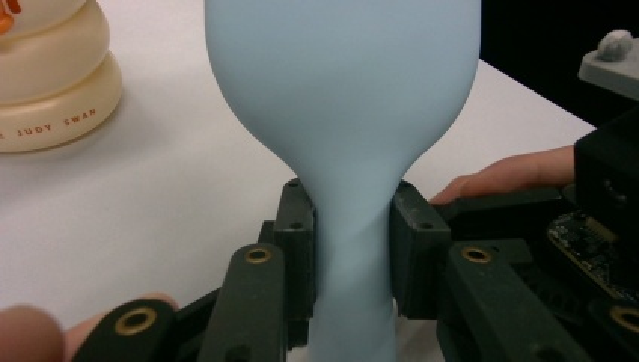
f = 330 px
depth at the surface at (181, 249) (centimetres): 17.2
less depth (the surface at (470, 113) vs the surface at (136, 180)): surface at (136, 180)
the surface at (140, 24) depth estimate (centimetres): 28.9
